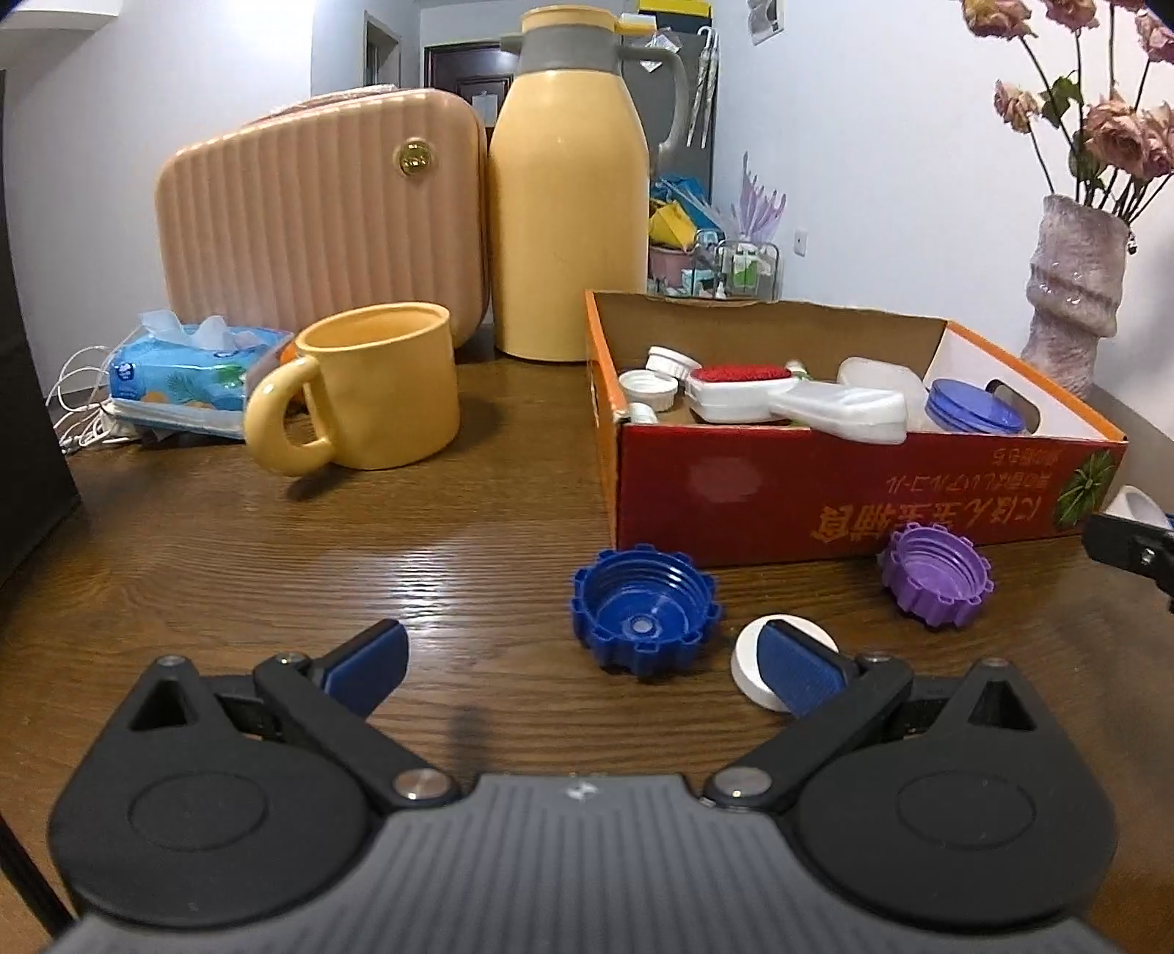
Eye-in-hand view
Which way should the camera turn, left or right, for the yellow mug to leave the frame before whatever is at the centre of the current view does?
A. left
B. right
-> B. right
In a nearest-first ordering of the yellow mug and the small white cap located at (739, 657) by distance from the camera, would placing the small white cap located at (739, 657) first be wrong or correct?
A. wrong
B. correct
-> B. correct
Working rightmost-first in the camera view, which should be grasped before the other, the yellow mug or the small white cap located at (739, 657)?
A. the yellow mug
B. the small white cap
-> B. the small white cap
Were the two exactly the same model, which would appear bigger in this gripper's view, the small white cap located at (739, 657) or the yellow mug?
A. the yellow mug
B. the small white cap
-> B. the small white cap
